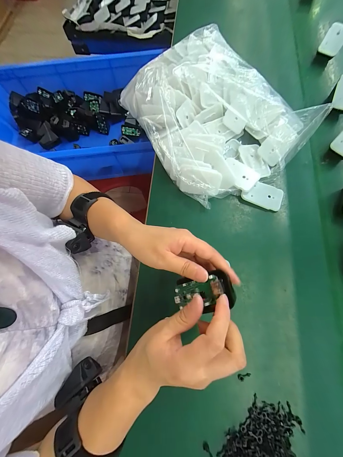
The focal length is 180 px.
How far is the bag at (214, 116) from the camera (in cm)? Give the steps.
Endpoints: (120, 94), (281, 205)
Actual span: about 36.9 cm
Span in the image = sqrt((281 - 120)^2 + (205 - 94)^2) = 196 px
Distance from the camera = focal length * actual span / span in the image = 180 * 36.9 / 196 = 33.9 cm
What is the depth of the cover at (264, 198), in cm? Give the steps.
Endpoints: (241, 191), (280, 205)
Actual span: about 7.2 cm
Span in the image = sqrt((280 - 241)^2 + (205 - 191)^2) = 41 px
Distance from the camera = focal length * actual span / span in the image = 180 * 7.2 / 41 = 31.6 cm
